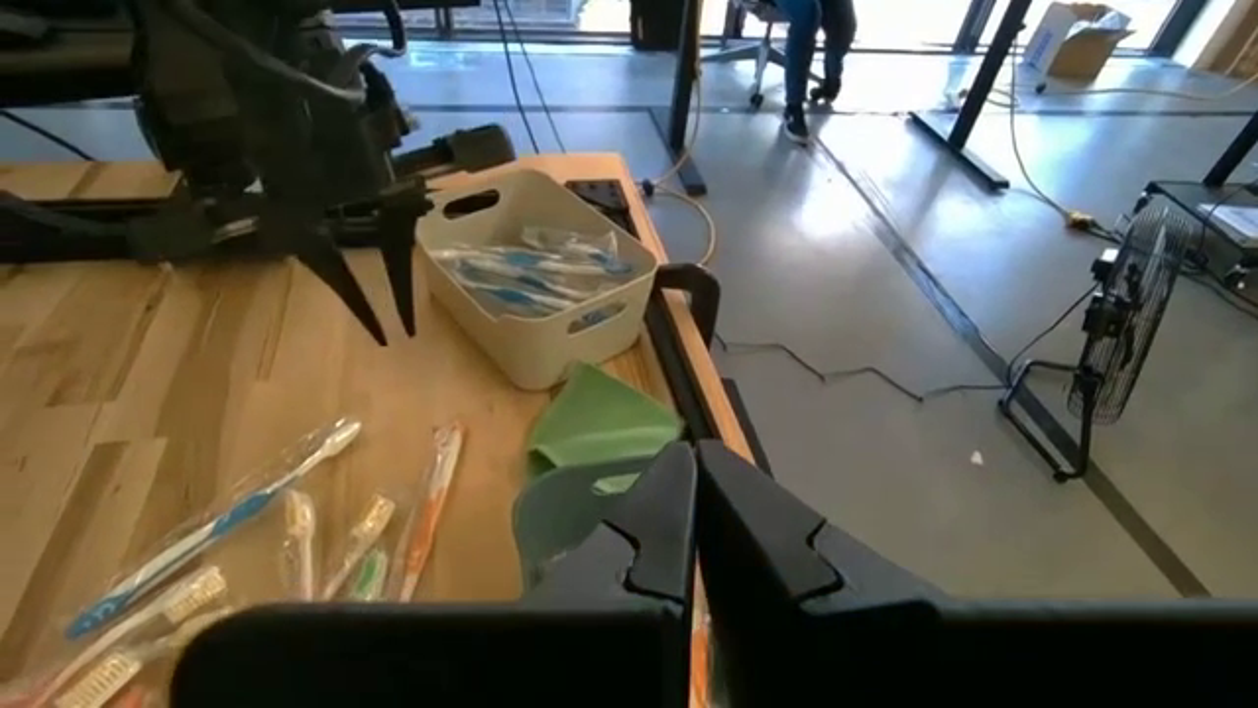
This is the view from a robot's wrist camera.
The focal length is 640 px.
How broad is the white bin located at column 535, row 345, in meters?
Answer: 0.151 meters
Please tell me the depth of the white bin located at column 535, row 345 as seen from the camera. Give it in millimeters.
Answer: 465 millimeters
